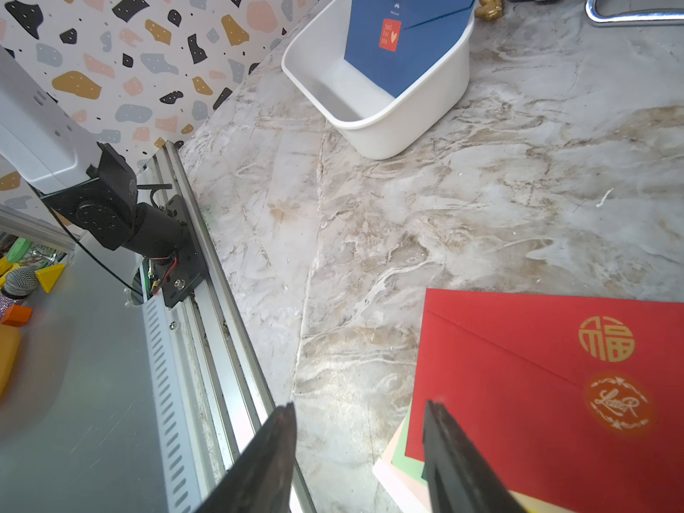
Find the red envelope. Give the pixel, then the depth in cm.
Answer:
[577, 399], 15.9 cm

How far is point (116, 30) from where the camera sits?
522mm

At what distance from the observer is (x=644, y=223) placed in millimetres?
185

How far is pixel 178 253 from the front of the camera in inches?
16.78

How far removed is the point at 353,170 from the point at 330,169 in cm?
3.5

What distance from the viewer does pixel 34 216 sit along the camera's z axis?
637 mm

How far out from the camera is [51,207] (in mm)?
322

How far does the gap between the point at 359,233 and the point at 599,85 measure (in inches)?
9.66

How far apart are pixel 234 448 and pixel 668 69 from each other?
47.6 cm

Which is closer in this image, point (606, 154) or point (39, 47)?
point (606, 154)

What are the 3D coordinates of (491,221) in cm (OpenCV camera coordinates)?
(12.8, -2.8, 23.7)

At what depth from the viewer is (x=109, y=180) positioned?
0.329 m

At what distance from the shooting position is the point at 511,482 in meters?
0.159

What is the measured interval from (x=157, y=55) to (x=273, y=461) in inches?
28.15

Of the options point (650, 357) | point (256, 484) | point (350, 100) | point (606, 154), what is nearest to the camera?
point (256, 484)

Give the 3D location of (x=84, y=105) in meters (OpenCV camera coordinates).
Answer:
(-0.474, -0.259, 0.558)

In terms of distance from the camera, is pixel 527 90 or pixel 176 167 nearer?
pixel 527 90

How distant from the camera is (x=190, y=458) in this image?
0.289m
